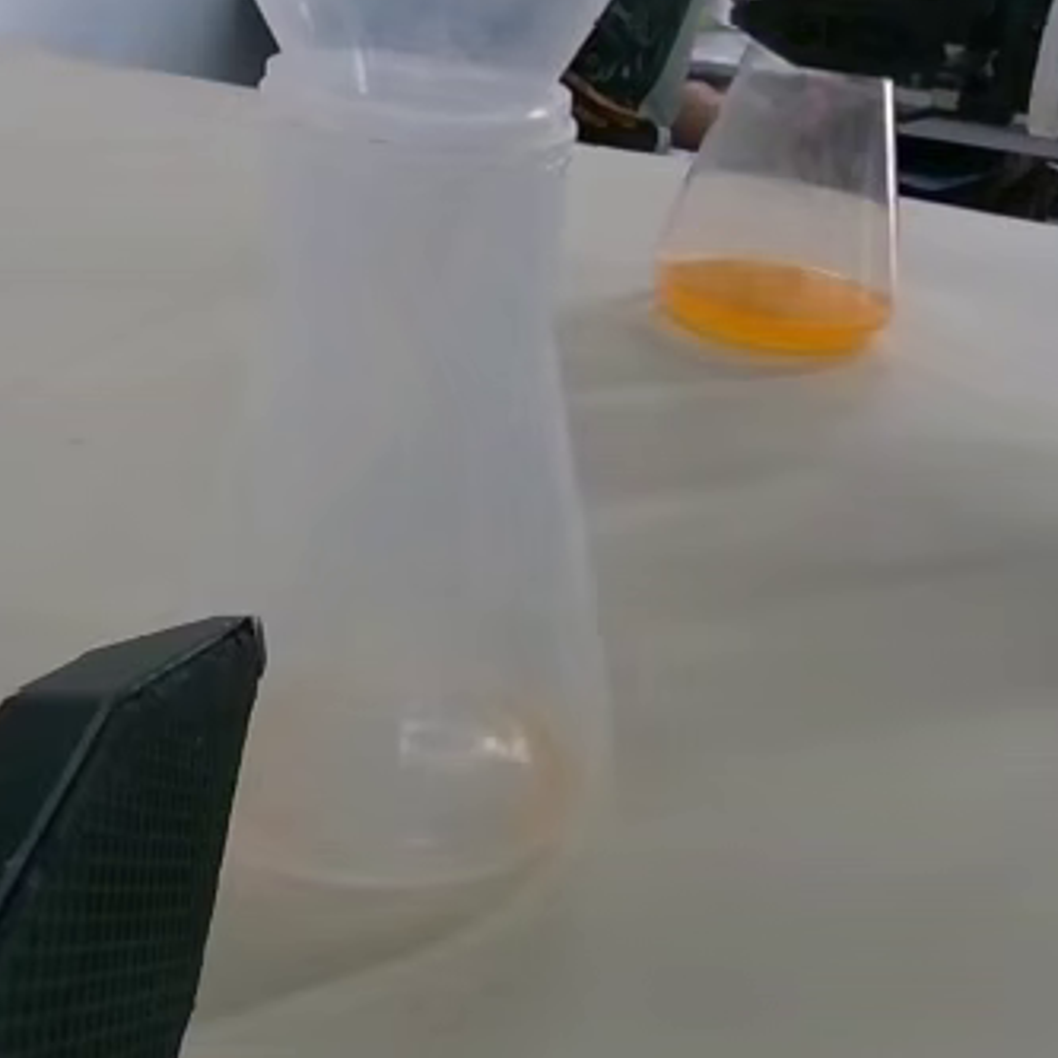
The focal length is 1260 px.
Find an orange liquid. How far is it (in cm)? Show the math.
Pixel: (741, 300)
Edges: (659, 293), (883, 321)
Size in the image = √((883 − 659)² + (321 − 293)²) = 226 px
Actual size ≈ 8.3 cm
Depth = focal length × actual size / size in the image = 1260 × 8.3 / 226 = 46.3 cm
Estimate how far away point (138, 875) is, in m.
0.075
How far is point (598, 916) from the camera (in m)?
0.212
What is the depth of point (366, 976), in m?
0.193
